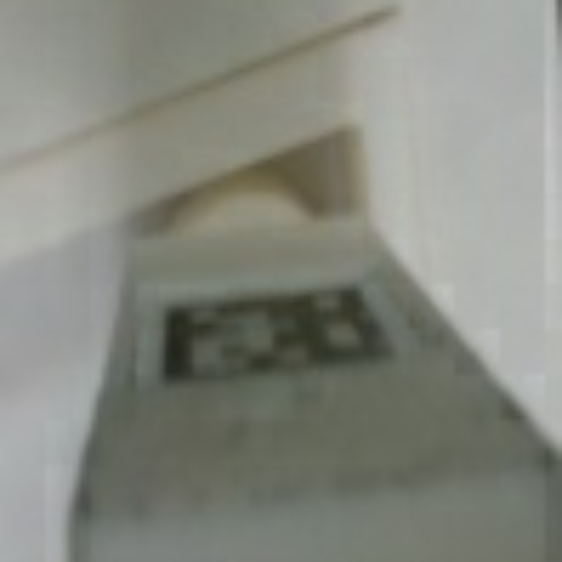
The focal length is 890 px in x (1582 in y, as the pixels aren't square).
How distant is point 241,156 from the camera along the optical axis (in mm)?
118

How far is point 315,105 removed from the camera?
11.9 cm

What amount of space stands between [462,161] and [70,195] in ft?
0.171

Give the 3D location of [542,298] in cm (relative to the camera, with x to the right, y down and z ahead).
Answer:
(3.5, 0.1, 12.4)

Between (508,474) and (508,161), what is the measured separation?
6.8cm

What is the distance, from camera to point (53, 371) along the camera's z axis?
145 mm

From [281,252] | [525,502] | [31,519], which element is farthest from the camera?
[31,519]

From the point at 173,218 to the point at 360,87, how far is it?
32 mm

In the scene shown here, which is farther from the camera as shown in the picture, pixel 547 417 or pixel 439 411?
pixel 547 417

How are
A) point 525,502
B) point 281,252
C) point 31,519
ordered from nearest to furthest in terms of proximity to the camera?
point 525,502
point 281,252
point 31,519

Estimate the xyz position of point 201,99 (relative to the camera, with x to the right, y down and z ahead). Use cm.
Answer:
(-1.0, -1.3, 11.8)

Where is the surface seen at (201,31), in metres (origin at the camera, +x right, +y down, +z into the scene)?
(-0.010, -0.018, 0.117)

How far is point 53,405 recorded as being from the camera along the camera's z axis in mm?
145

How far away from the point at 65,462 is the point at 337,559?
0.320 ft

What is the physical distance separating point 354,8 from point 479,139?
0.019 meters

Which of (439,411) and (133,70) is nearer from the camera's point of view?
(439,411)

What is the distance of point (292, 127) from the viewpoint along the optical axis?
0.118 meters

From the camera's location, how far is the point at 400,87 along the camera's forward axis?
0.120m

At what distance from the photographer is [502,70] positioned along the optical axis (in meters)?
0.121

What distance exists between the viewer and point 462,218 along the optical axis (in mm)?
122

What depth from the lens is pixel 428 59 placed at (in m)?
0.120

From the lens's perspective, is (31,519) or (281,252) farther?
(31,519)

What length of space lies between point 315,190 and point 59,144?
3.5cm
